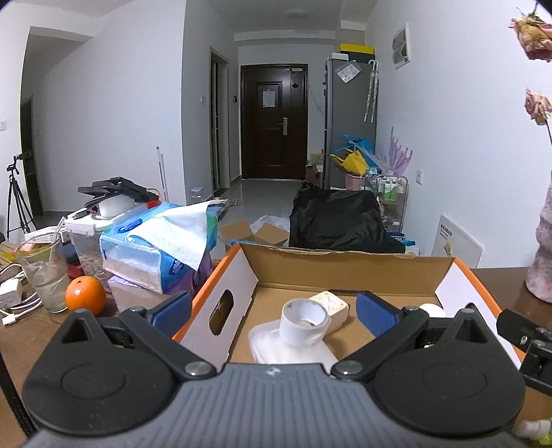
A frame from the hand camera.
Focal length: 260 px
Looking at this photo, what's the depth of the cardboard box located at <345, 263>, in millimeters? About 341 millimeters.
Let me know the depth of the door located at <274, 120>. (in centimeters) About 416.2 centimeters.
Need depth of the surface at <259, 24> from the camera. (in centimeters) About 308.9 centimeters.
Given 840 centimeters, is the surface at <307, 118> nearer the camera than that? Yes.
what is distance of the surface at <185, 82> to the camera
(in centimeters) About 216.5 centimeters.
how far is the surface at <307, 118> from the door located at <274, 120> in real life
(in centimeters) About 57.4 centimeters.
